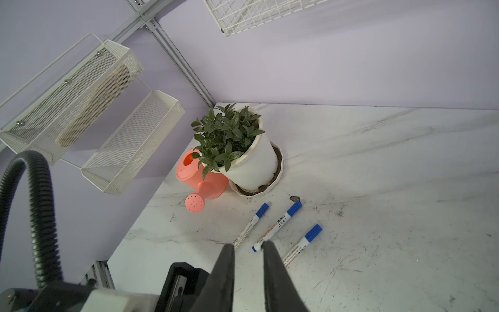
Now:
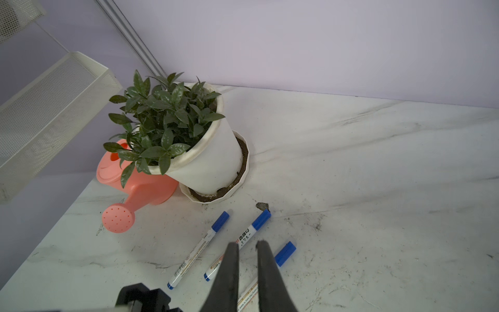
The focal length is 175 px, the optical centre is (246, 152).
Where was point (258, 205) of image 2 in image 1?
[291, 198]
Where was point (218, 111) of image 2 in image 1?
[260, 128]
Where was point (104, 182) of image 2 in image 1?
[181, 180]
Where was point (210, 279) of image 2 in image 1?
[257, 251]
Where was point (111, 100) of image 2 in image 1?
[191, 125]
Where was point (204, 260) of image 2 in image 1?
[251, 238]
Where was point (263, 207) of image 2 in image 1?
[296, 199]
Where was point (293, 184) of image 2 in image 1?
[319, 181]
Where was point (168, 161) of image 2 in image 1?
[229, 163]
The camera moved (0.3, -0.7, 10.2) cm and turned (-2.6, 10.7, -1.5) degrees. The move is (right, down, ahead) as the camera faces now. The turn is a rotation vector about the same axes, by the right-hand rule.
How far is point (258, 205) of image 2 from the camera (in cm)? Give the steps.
Same point in image 1: (291, 198)
Lens distortion: small
Without the rotation = (291, 198) rotated by (2.6, -10.7, 1.5) degrees = (256, 189)
Shift in y = 189 - 205 = -16 px
Pixels from centre = 189 - 152 = 37 px
Depth = (focal length * move down - pixels from centre * move ahead) / shift = (175 * (-0.7) - 37 * 10.2) / (-16) = (-122.5 - 377.4) / (-16) = -499.9 / (-16) = 31.2 cm
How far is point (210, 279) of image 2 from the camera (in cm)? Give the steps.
Same point in image 1: (257, 251)
Lens distortion: small, but non-square pixels can throw off triangulation
Depth by eye ≈ 27.1 cm
